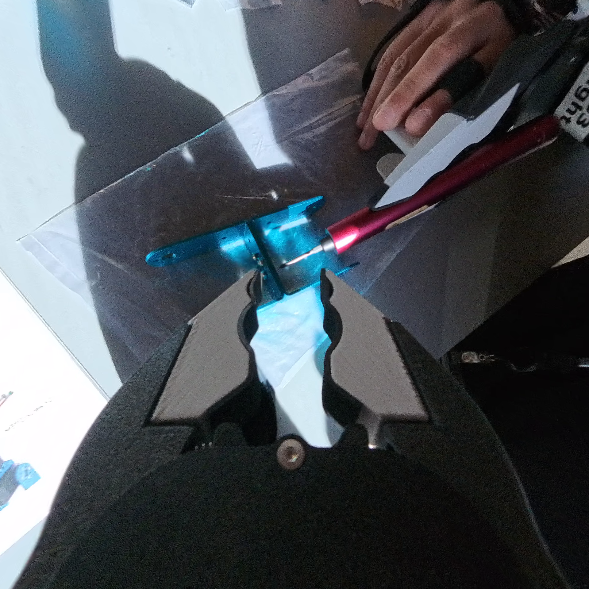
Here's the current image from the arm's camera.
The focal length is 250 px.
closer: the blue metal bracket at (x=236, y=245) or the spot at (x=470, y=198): the blue metal bracket at (x=236, y=245)
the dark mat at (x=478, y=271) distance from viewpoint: 23.0 cm
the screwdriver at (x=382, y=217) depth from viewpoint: 16.2 cm
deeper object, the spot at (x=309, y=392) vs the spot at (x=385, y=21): the spot at (x=385, y=21)
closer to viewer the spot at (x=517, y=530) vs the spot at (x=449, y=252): the spot at (x=517, y=530)
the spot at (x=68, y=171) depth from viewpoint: 16.0 cm
